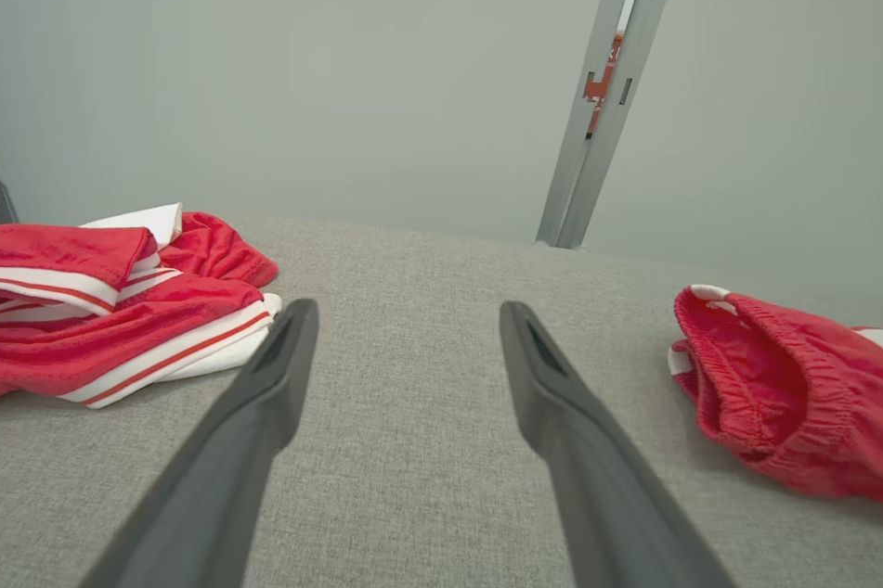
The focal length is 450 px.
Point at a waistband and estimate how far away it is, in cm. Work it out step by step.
Location: (771, 390)
Endpoints: (671, 359), (853, 413)
Apparent span = sqrt((853 - 671)^2 + (413 - 359)^2) = 190 px
True span ≈ 9.2 cm
Depth = focal length * true span / apparent span = 450 * 9.2 / 190 = 21.8 cm
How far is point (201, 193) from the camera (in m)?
0.761
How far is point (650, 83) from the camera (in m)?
0.604
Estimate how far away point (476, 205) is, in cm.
72.3
